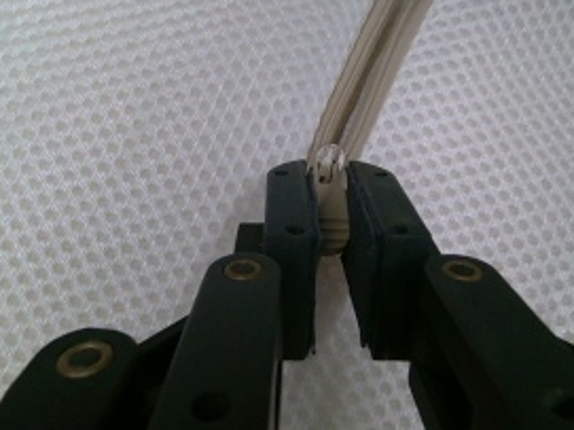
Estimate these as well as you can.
| the zipper tape at (382, 56) depth (from camera) | 13 cm |
| depth to point (178, 13) | 13 cm |
| Distance (point (560, 323), the zipper tape at (382, 56)) | 9 cm |
| point (460, 200) range from camera | 12 cm |
